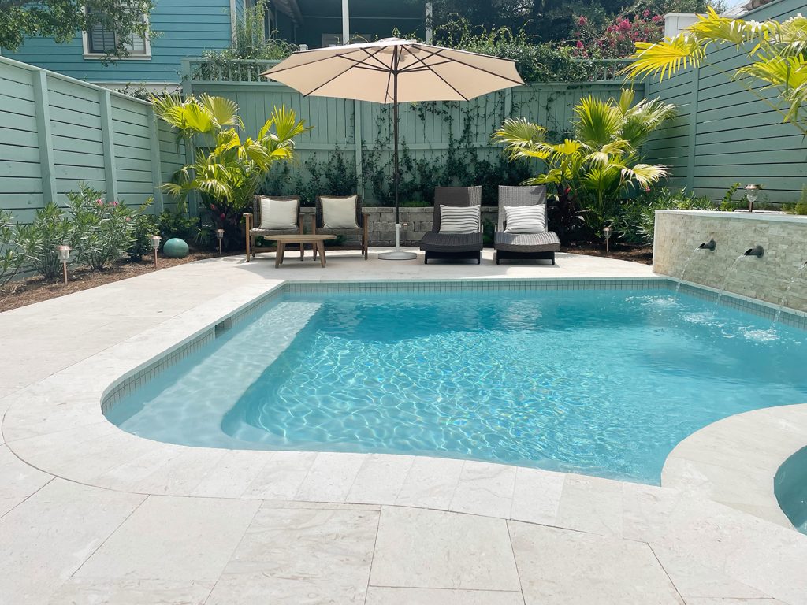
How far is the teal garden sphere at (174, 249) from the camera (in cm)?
843.8
